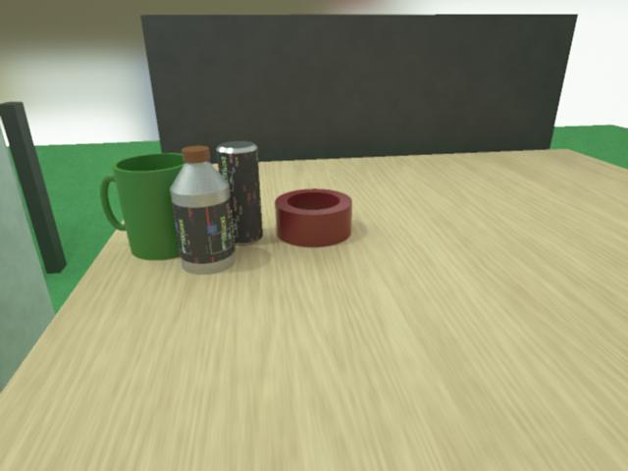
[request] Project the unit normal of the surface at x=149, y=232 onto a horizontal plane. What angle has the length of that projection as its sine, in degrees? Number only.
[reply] 89
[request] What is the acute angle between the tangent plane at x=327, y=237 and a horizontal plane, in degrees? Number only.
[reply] 90
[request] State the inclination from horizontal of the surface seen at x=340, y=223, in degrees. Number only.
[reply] 90
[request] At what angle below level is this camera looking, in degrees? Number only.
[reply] 24
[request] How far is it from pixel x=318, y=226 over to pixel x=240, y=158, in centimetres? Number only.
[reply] 13
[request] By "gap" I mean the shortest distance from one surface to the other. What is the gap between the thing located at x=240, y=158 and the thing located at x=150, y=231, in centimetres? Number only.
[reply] 3
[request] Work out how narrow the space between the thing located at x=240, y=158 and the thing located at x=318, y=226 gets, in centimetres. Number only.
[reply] 2
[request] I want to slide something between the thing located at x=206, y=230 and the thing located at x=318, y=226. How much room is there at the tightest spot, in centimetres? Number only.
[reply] 7
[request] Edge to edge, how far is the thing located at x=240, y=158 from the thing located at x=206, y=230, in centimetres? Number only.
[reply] 2
